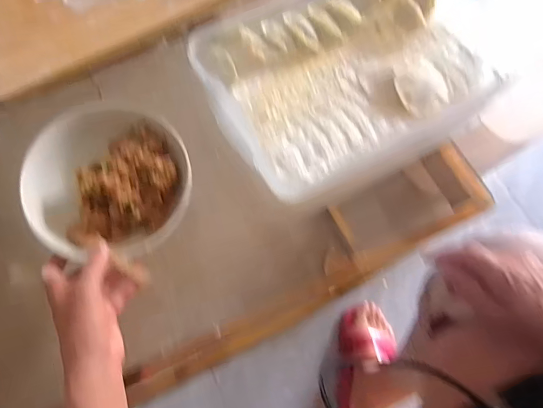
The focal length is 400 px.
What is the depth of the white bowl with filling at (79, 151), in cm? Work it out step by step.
Endpoints: (19, 182), (192, 182)
Actual size: about 19.4 cm
Size in the image = 192 - 19 = 173 px
Depth = focal length * actual size / size in the image = 400 * 19.4 / 173 = 44.9 cm
